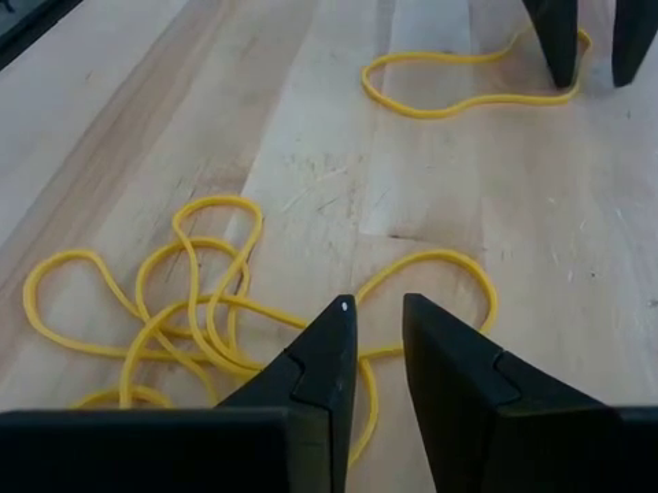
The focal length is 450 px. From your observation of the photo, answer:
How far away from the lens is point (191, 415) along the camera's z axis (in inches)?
1.43

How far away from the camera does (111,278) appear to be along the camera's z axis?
0.147 metres

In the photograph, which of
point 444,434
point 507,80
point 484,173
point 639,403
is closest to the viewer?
point 444,434

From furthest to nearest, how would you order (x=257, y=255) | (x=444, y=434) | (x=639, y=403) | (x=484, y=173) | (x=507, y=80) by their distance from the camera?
(x=507, y=80)
(x=484, y=173)
(x=257, y=255)
(x=639, y=403)
(x=444, y=434)

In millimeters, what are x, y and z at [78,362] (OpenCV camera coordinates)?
(-71, 33, 130)

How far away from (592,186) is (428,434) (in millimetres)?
132

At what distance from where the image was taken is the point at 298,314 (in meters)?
0.139

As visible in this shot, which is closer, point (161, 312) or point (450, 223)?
point (161, 312)

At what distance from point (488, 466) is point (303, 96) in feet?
0.598

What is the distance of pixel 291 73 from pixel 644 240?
169mm

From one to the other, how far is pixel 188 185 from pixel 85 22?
6.11 inches

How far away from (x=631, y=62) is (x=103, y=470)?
9.88 inches

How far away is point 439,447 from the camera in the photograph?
83 millimetres

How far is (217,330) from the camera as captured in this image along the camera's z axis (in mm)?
135

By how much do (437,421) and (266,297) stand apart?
73mm

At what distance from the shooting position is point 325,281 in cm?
14.6

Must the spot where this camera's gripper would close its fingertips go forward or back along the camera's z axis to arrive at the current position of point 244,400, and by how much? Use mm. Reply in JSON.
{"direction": "back", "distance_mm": 47}

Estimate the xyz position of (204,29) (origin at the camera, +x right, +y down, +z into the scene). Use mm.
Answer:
(-68, -120, 251)

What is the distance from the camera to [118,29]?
252 mm

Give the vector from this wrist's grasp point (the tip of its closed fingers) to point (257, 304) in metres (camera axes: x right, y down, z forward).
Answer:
(-0.037, -0.001, 0.030)

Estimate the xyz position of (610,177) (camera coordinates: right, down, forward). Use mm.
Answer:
(113, -28, 175)

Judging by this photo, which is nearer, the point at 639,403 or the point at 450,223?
the point at 639,403

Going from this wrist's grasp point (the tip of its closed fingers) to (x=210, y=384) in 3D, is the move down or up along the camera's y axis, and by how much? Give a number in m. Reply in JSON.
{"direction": "down", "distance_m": 0.019}

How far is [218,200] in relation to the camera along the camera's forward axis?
0.551 ft

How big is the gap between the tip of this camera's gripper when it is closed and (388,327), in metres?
0.028

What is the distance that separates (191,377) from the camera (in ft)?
0.414
